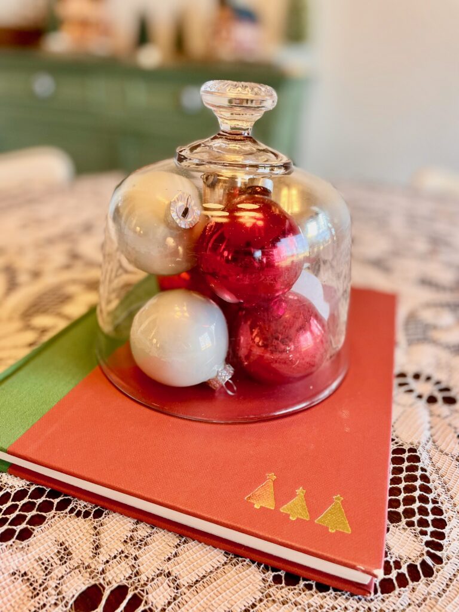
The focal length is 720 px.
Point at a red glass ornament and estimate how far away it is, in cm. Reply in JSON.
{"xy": [251, 249], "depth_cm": 37.3}
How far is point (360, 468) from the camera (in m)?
0.351
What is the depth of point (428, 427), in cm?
40.0
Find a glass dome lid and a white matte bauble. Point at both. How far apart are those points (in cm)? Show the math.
Glass dome lid: at (225, 277), depth ~ 37.9 cm
White matte bauble: at (157, 221), depth ~ 38.9 cm
Difference across the image ~ 4.8 cm
Depth difference = 38.9 - 37.9 = 1.0 cm
Distance = sqrt(difference across the image**2 + depth difference**2) = sqrt(4.8**2 + 1.0**2) = 4.9 cm
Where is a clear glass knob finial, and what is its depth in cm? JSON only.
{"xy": [237, 103], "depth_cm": 38.9}
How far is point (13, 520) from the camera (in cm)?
33.3
